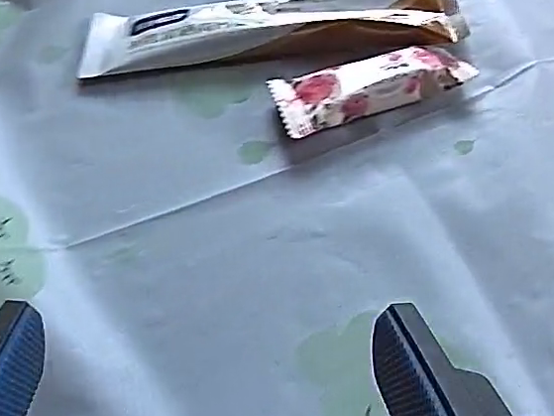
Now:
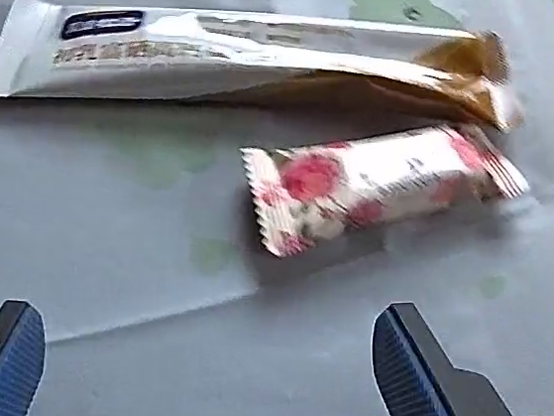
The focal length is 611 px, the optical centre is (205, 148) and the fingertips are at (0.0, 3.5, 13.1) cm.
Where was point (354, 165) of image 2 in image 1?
[345, 77]
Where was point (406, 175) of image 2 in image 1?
[384, 76]
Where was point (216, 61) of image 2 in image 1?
[241, 28]
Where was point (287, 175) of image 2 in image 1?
[300, 91]
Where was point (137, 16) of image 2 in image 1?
[183, 12]
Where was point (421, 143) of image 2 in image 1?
[393, 57]
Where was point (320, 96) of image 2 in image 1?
[320, 43]
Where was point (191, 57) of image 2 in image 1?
[224, 28]
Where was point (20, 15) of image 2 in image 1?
[99, 26]
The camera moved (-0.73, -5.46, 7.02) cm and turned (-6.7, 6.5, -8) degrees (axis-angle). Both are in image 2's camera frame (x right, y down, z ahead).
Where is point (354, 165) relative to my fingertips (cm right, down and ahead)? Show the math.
Same point in image 1: (345, 77)
Lens distortion: small
With the camera's turn undone = (345, 77) rotated by (6.7, -6.5, 8) degrees = (289, 21)
Disparity in y = 21 − 165 = -144 px
Pixels from centre = 21 − 148 = -127 px
Depth = (focal length × move down − pixels from centre × move ahead) ÷ disparity = (611 × (-5.46) − (-127) × 7.02) ÷ (-144) = (-3336.06 − (-891.54)) ÷ (-144) = -2444.52 ÷ (-144) = 17.0 cm
Right of the camera = (x − centre x) × depth ÷ focal length = (354 − 205) × 17.0 ÷ 611 = 4.1 cm
Down from the camera = (y − centre y) × depth ÷ focal length = (165 − 148) × 17.0 ÷ 611 = 0.5 cm
Offset = (right, down, depth) − fingertips = (4.1, 0.5, 17.0) − (0.0, 3.5, 13.1) = (4.1, -3.0, 3.9) cm
Would the fingertips close on that exact spot? no
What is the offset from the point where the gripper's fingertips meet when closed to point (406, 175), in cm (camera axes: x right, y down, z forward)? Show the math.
Same point in image 1: (384, 76)
Lens distortion: small
With the camera's turn undone = (384, 76) rotated by (6.7, -6.5, 8) degrees = (327, 26)
Disparity in y = 26 − 175 = -149 px
Pixels from centre = 26 − 148 = -122 px
Depth = (focal length × move down − pixels from centre × move ahead) ÷ disparity = (611 × (-5.46) − (-122) × 7.02) ÷ (-149) = (-3336.06 − (-856.44)) ÷ (-149) = -2479.62 ÷ (-149) = 16.6 cm
Right of the camera ≈ 5.7 cm
Down from the camera ≈ 0.8 cm
Offset = (right, down, depth) − fingertips = (5.7, 0.8, 16.6) − (0.0, 3.5, 13.1) = (5.7, -2.7, 3.5) cm
Would the fingertips close on that exact spot? no
